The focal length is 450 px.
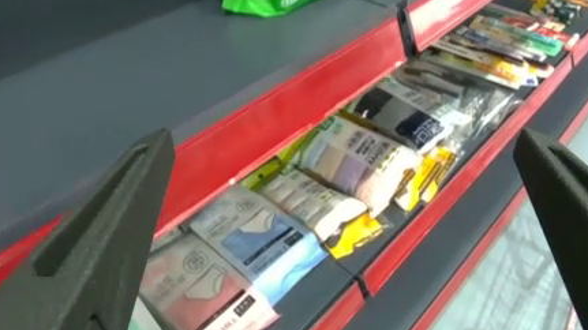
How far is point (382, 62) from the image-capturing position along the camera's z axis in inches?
14.76

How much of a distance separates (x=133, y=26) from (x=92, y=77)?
0.078 m

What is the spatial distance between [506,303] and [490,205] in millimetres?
265

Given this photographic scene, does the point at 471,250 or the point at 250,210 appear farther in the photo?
the point at 471,250

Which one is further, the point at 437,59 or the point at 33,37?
the point at 437,59

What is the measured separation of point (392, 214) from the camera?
0.754 meters

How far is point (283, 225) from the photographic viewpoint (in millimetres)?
698

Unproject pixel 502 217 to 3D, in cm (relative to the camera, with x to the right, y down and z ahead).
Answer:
(58.2, 14.9, 121.9)

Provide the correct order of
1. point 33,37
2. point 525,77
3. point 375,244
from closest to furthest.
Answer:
point 33,37
point 375,244
point 525,77

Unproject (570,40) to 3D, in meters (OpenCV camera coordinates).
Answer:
(0.718, -0.322, 1.120)

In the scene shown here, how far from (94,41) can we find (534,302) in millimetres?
1239

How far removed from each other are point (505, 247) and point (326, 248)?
0.824m

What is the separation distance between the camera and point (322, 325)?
2.100 ft

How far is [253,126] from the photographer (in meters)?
0.298

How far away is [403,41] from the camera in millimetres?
388

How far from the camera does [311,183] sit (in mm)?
770

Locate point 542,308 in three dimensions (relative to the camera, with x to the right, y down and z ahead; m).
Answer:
(0.665, 0.387, 1.165)

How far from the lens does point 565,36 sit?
113.8 cm

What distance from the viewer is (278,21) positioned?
36.9cm

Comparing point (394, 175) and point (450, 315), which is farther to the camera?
point (450, 315)

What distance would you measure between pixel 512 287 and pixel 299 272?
821 mm

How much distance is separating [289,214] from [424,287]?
52.6 centimetres

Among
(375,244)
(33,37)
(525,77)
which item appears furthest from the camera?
(525,77)
